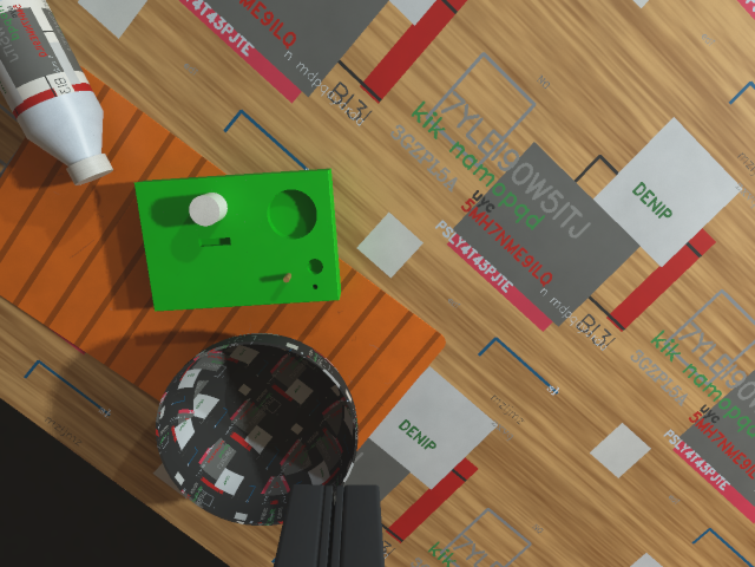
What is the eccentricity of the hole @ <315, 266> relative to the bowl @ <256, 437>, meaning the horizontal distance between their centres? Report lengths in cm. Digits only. 13.3
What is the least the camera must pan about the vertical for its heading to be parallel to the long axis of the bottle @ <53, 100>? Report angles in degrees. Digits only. 24
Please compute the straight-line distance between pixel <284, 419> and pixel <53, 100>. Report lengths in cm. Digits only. 30.9
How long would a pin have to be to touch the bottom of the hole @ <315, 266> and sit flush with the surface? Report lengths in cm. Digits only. 0.7
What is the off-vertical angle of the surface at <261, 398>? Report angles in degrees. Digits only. 90
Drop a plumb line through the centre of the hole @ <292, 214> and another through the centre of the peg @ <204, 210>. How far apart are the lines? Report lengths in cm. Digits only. 6.2
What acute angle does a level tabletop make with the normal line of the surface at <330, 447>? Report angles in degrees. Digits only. 38
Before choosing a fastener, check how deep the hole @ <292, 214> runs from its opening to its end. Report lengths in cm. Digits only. 1.0
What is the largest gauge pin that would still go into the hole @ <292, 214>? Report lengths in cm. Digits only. 3.9
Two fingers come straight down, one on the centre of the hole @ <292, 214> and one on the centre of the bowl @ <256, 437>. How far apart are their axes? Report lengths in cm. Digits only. 16.9
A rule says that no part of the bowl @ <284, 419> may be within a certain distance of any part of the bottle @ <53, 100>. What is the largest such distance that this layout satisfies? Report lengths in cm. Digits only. 15.3
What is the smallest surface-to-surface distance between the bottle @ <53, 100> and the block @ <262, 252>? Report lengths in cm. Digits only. 1.9
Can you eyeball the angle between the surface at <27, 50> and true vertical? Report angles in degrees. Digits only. 64
